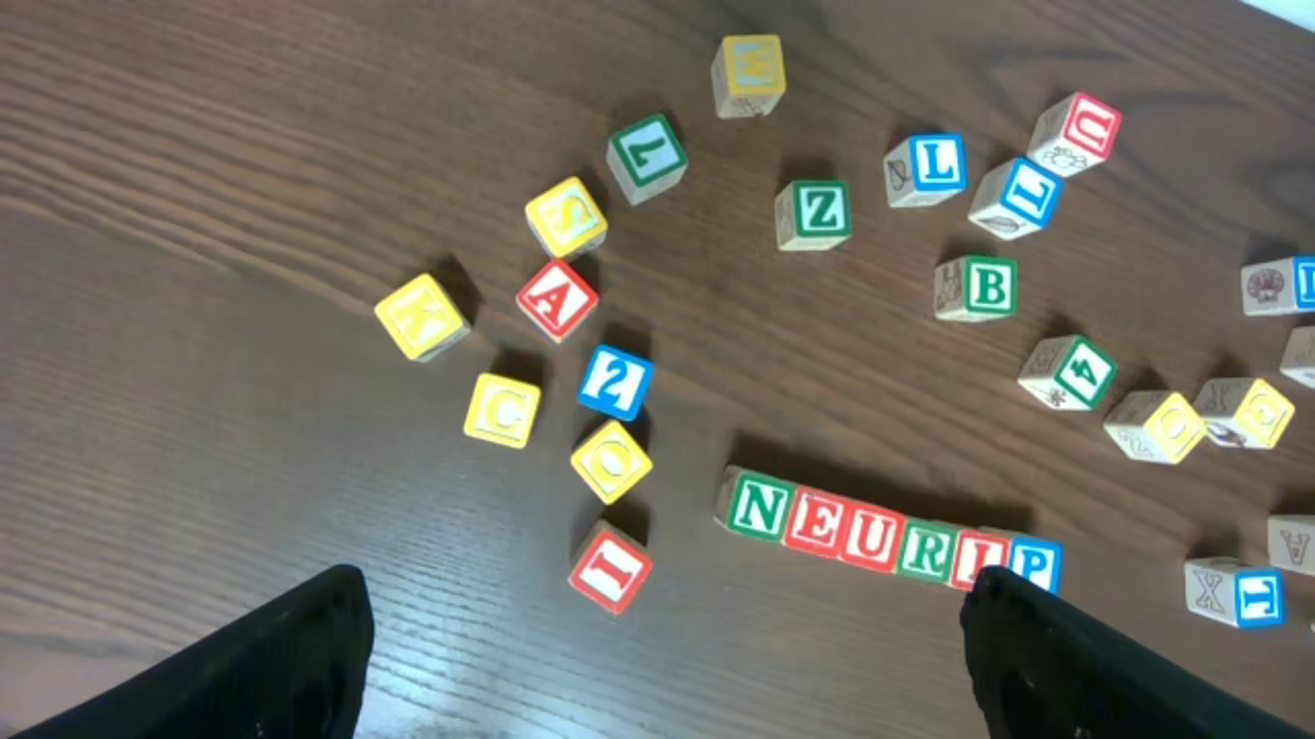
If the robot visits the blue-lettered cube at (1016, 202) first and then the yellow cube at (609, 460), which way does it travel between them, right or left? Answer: Left.
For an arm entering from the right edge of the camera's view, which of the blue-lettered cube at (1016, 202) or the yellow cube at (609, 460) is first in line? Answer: The blue-lettered cube.
